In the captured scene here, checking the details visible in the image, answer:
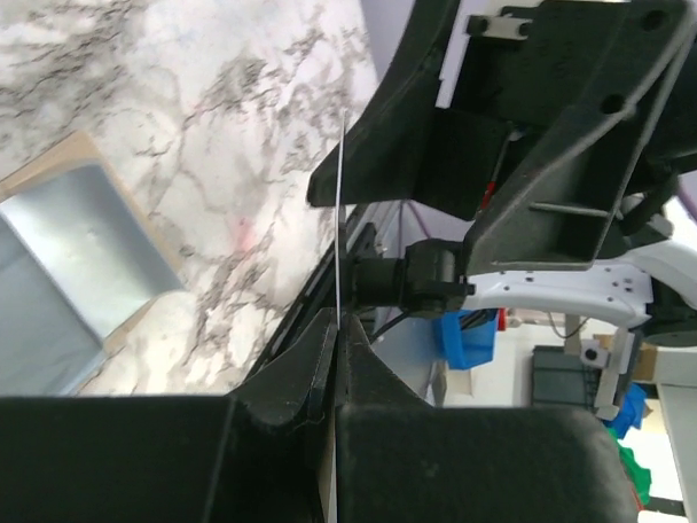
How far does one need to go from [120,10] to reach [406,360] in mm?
645

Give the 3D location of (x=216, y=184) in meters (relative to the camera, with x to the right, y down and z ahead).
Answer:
(-0.103, -0.060, 0.352)

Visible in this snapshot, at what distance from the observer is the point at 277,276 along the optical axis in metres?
0.429

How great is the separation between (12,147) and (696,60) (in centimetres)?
33.0

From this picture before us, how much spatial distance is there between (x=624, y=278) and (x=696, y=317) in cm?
7.3

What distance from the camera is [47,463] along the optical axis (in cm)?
3.0

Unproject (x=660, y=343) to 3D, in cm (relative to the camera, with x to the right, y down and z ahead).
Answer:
(33.9, 8.9, 47.5)

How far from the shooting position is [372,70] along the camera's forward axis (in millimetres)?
668

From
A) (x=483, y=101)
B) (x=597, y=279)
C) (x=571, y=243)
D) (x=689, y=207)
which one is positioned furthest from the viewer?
(x=597, y=279)

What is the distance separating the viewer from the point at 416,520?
2.8 centimetres

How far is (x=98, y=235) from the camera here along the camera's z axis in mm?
249

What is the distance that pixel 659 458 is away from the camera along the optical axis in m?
2.839

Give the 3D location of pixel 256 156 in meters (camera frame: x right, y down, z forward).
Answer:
(-0.082, -0.093, 0.400)

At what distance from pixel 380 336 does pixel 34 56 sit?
49.9 cm

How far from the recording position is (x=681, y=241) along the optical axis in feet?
1.082

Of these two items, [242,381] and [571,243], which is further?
[242,381]

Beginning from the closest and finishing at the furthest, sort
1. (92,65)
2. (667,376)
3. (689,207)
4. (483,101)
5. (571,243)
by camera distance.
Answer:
1. (571,243)
2. (483,101)
3. (92,65)
4. (689,207)
5. (667,376)

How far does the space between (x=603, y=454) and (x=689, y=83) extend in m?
0.252

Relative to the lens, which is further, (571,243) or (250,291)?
(250,291)

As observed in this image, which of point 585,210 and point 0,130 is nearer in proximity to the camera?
point 585,210

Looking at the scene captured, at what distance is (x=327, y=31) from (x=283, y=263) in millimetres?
295

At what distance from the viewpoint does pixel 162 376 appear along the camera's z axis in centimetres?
29.8

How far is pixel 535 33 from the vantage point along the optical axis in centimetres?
19.3
